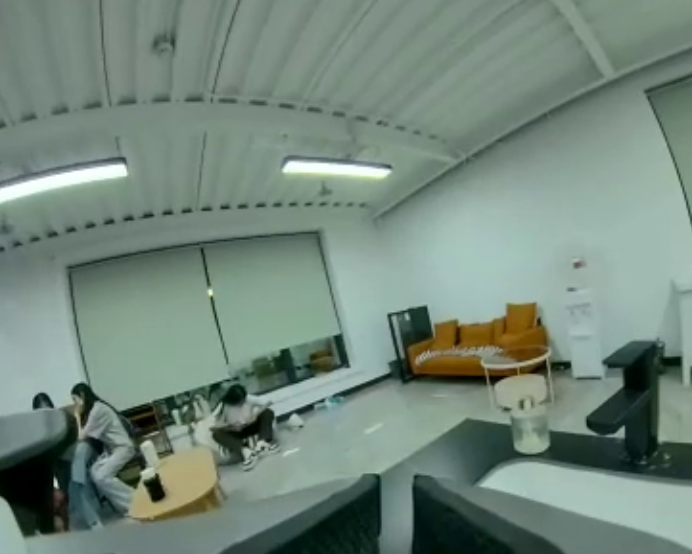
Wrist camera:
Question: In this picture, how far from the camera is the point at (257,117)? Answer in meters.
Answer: approx. 2.31m

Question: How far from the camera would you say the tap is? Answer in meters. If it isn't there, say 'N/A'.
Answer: approx. 0.25m

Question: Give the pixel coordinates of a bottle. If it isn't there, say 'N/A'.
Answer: (531,420)

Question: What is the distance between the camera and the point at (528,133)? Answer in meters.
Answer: approx. 2.81m

